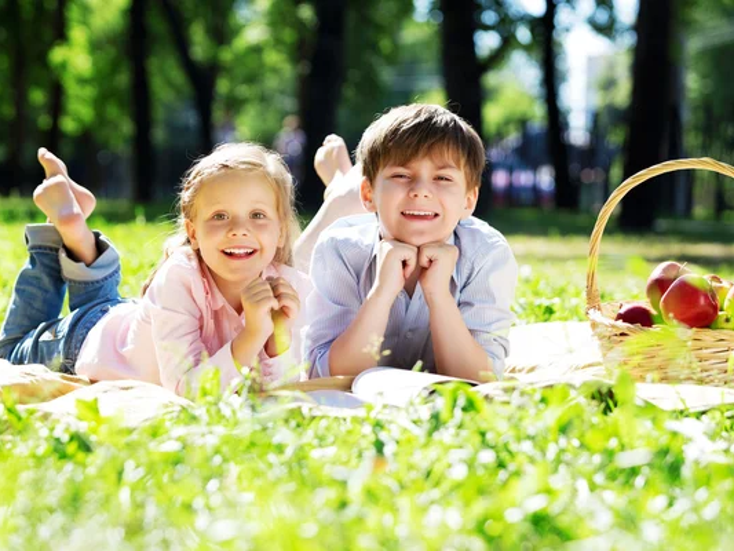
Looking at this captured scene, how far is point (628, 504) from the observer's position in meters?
2.07

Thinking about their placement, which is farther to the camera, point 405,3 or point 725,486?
point 405,3

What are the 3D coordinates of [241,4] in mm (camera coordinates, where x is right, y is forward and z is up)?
(-4493, 39622, 9703)

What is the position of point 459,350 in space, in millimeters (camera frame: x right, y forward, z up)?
(294, 3524, -239)

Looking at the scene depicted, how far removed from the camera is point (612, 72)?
52.8 m

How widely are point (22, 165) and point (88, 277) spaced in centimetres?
2475

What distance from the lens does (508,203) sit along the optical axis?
2392 cm

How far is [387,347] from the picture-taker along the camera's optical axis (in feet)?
12.5

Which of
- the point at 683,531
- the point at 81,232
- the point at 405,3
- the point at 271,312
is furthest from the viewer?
the point at 405,3

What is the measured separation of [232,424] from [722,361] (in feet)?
5.57

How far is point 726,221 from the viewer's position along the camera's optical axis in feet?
58.8

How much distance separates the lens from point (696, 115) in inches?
828

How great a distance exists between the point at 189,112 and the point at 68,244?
47.4 meters

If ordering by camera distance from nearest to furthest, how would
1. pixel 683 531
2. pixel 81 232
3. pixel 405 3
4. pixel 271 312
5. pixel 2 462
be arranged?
pixel 683 531 < pixel 2 462 < pixel 271 312 < pixel 81 232 < pixel 405 3

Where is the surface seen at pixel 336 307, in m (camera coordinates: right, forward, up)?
(-0.10, 3.78, -0.11)

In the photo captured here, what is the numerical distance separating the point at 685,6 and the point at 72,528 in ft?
58.7

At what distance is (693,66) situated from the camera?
51885 mm

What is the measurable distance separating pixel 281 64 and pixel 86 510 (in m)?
31.4

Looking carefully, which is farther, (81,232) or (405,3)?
(405,3)

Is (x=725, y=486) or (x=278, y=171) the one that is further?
(x=278, y=171)

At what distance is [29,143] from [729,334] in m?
39.9

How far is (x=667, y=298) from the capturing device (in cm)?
364

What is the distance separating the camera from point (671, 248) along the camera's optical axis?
434 inches
